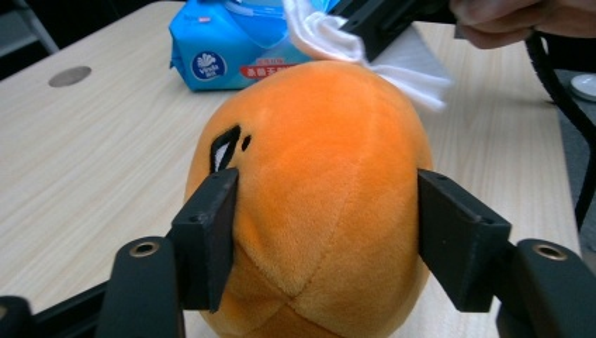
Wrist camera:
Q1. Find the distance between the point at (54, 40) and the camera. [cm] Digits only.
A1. 156.2

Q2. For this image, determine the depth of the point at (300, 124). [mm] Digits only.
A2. 87

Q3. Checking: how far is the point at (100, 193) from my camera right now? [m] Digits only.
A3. 0.239

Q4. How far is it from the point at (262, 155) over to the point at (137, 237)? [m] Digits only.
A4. 0.166

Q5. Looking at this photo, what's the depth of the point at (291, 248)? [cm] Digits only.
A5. 7.8

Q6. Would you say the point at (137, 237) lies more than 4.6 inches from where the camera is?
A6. Yes.

